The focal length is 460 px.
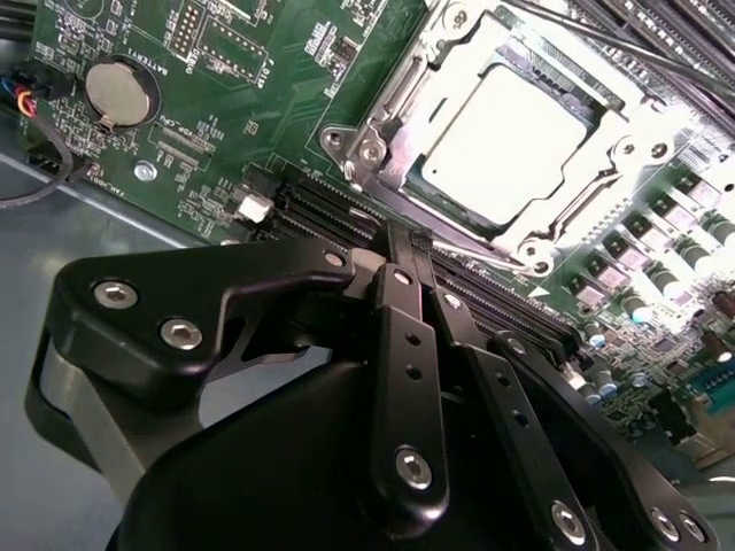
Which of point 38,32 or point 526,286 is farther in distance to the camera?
point 526,286

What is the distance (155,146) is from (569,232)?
153 mm

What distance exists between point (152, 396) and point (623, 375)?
8.33 inches

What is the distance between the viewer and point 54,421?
0.08m

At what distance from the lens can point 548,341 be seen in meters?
0.20

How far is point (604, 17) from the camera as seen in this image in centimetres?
12.9

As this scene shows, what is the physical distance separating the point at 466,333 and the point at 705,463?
16.7cm

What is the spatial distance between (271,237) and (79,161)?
0.07 metres

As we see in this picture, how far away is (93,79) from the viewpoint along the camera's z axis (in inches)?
5.54

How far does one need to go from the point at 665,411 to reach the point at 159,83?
0.823 feet

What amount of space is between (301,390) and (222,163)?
10.9 cm

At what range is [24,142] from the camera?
0.16 metres

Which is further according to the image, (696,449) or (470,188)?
(696,449)

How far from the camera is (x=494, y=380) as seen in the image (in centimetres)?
9.3

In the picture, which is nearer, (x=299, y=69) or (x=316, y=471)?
(x=316, y=471)

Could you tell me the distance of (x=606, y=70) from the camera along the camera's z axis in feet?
0.45

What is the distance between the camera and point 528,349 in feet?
0.40

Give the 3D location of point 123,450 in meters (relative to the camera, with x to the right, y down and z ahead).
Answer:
(-0.034, 0.025, 0.064)

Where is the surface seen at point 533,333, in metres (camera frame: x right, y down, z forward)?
(0.072, 0.026, 0.196)

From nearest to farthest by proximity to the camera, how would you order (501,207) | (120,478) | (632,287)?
(120,478), (501,207), (632,287)

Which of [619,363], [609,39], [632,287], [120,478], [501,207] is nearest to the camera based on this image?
[120,478]

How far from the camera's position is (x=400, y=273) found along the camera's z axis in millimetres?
124

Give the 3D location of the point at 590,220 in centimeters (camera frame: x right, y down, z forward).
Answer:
(8.3, -1.9, 16.6)
